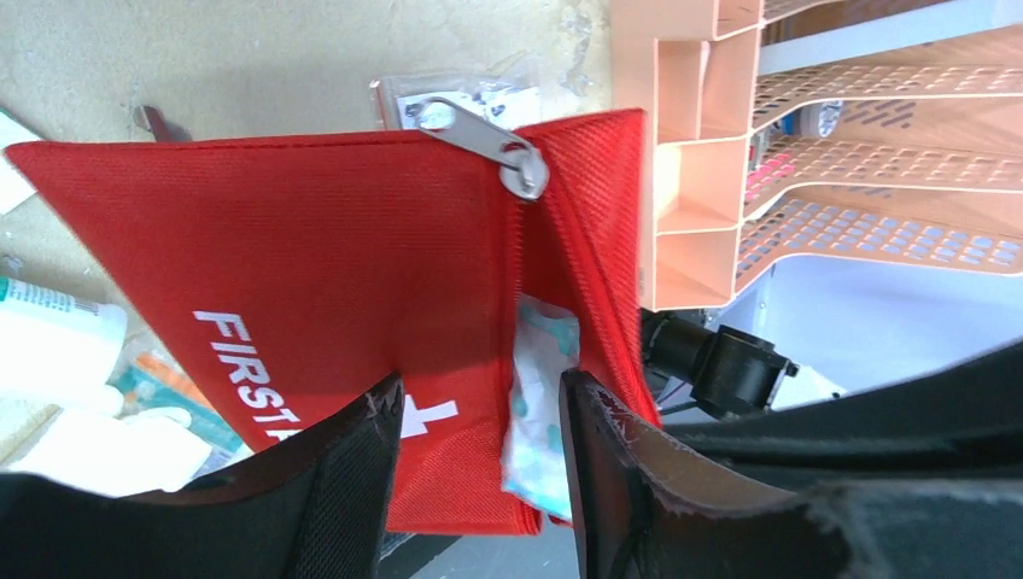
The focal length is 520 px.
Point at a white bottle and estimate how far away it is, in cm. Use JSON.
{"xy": [62, 331], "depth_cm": 19.8}
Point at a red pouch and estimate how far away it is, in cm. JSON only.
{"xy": [321, 259], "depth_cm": 12.8}
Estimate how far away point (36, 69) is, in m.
0.20
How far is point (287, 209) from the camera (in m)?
0.12
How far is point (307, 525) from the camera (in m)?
0.08
